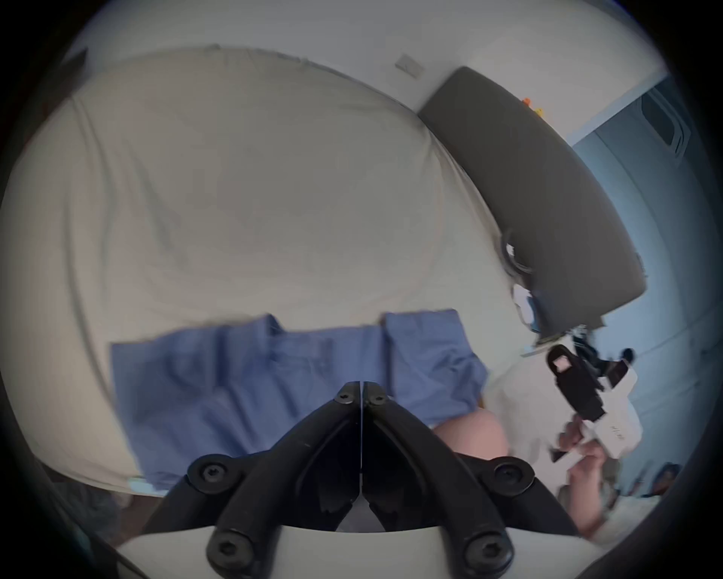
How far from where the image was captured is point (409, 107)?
3.408 ft

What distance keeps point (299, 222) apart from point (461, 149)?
39.47 inches

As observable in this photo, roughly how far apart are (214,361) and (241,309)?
6.3cm

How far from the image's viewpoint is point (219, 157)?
0.25 m

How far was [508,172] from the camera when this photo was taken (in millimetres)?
673

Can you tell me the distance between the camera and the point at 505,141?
0.65 m

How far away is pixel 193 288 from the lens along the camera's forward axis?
0.600 ft

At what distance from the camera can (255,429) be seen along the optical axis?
6.51 inches

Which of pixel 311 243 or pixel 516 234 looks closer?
pixel 311 243

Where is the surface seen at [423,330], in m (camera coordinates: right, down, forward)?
(0.096, 0.062, 0.324)

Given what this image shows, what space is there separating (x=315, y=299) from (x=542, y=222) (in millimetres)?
847

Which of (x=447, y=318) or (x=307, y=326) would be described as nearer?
(x=307, y=326)

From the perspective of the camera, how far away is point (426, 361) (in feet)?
0.99

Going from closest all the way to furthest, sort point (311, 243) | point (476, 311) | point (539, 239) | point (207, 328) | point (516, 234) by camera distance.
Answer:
point (207, 328), point (311, 243), point (476, 311), point (539, 239), point (516, 234)

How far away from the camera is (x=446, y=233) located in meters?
0.52

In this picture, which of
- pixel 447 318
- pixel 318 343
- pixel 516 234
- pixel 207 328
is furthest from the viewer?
pixel 516 234

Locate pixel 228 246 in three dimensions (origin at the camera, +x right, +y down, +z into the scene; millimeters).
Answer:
(-158, -52, 220)

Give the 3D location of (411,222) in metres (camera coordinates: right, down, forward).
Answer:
(0.107, -0.147, 0.445)

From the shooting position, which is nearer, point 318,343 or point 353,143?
point 318,343

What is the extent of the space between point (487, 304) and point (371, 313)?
37.7cm

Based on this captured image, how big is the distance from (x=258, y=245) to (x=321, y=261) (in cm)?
8.7

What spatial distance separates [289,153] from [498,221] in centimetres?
81.7

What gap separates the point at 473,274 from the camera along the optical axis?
20.42 inches
